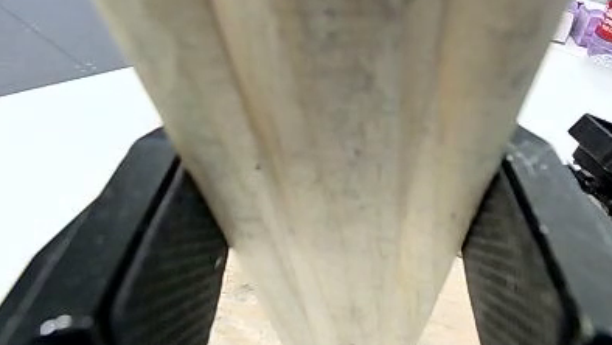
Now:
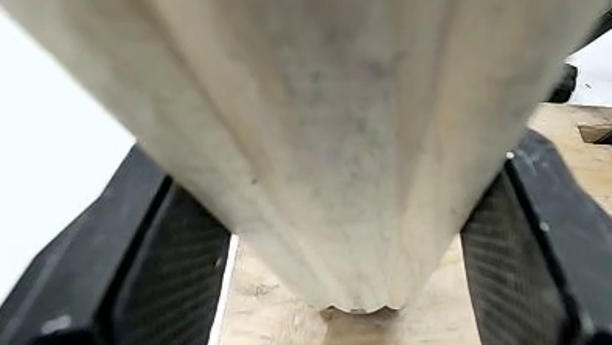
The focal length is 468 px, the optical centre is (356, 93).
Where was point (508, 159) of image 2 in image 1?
on the gripper
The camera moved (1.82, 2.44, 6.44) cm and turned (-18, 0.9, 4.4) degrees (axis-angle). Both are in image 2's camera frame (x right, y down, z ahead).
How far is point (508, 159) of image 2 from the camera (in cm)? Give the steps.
In image 1: it moves with the camera, so can't triangulate
Estimated depth ~ 6.7 cm
